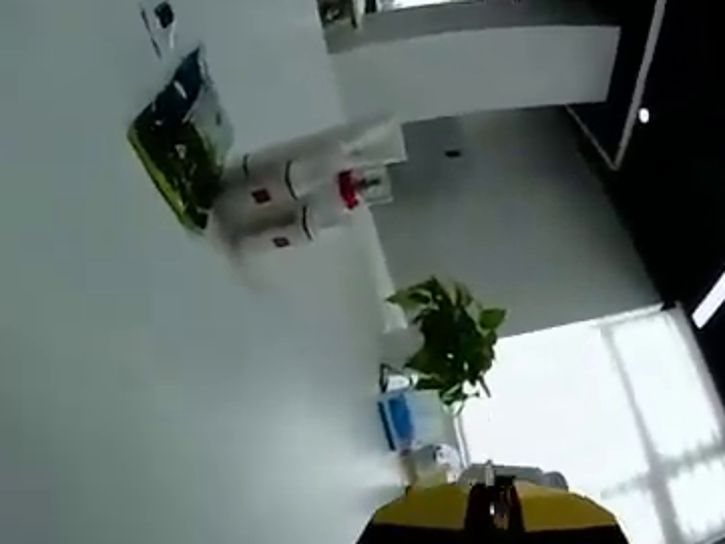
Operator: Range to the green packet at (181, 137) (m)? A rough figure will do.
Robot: approximately 0.32 m
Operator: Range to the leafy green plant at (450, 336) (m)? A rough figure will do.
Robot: approximately 1.17 m
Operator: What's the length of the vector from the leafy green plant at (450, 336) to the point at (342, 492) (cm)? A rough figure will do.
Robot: approximately 70 cm
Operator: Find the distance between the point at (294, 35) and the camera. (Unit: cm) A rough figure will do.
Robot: approximately 72 cm
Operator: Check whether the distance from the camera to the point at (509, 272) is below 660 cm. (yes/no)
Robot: yes
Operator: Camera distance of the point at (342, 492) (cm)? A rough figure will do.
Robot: approximately 55 cm
